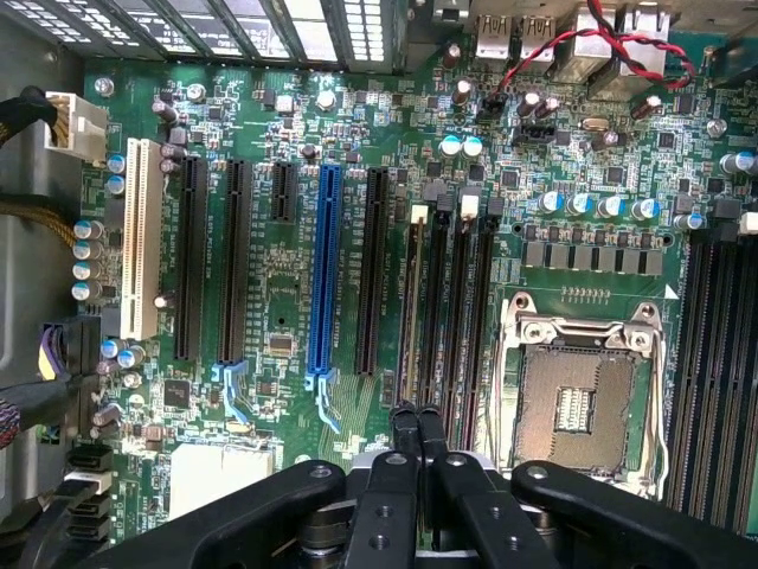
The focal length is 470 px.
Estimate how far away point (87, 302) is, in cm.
21.4
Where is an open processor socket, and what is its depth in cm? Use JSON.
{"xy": [580, 409], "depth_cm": 20.9}
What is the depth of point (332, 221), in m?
0.199
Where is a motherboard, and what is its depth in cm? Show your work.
Location: (296, 273)
Edges: (81, 302), (688, 263)
Apparent span = √((688 - 81)² + (302 - 263)²) = 608 px
True span ≈ 27.5 cm
Depth = focal length · true span / apparent span = 470 · 27.5 / 608 = 21.3 cm
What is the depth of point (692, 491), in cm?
20.9
